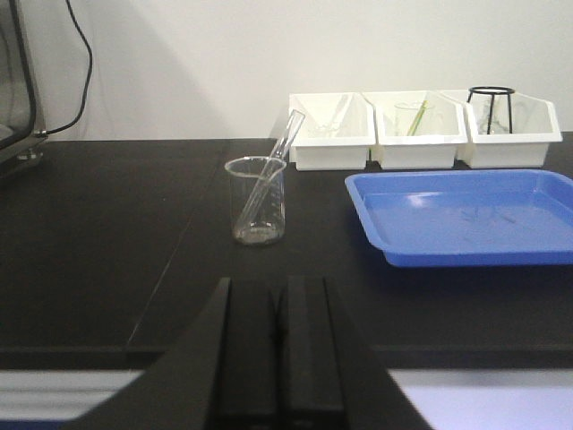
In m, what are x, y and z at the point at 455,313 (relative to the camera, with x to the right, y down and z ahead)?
(0.168, 0.110, 0.418)

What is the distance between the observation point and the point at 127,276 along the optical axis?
0.50m

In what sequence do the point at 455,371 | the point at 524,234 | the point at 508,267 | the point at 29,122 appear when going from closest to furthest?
the point at 455,371 < the point at 508,267 < the point at 524,234 < the point at 29,122

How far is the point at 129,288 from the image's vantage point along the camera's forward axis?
0.47 metres

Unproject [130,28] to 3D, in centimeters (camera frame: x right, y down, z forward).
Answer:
(-33.2, -38.2, 100.2)

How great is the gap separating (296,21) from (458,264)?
2.294 ft

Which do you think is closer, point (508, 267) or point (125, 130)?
point (508, 267)

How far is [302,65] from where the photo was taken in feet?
3.33

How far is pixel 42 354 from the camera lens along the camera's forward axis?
0.39 m

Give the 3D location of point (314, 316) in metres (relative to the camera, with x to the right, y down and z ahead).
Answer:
(0.008, 0.026, 0.097)

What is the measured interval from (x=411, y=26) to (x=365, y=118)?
1.023ft

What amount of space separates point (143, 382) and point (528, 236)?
58.4 centimetres

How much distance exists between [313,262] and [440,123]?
48.0cm

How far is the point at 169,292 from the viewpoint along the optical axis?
463 millimetres

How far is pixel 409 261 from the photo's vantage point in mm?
480

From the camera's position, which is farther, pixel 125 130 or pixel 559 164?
pixel 125 130

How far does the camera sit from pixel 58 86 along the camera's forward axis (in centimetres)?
104.9

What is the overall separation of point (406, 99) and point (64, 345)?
82.3 centimetres

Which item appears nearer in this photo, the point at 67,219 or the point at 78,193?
the point at 67,219

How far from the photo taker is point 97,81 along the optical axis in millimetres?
1047

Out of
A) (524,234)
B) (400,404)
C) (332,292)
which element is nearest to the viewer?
(400,404)

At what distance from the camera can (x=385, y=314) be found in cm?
42.0

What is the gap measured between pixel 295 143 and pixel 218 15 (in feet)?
1.32
